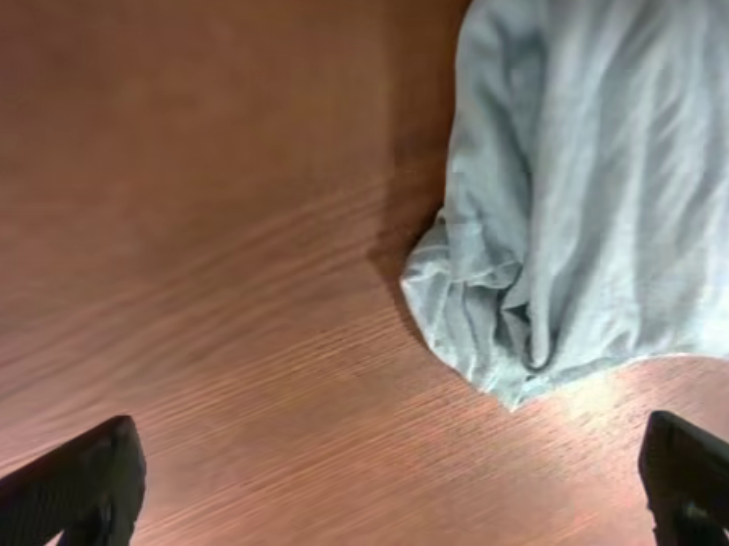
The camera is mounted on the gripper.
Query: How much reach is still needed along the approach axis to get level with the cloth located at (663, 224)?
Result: 11.7 centimeters
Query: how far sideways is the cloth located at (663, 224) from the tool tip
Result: 10.5 centimeters to the right
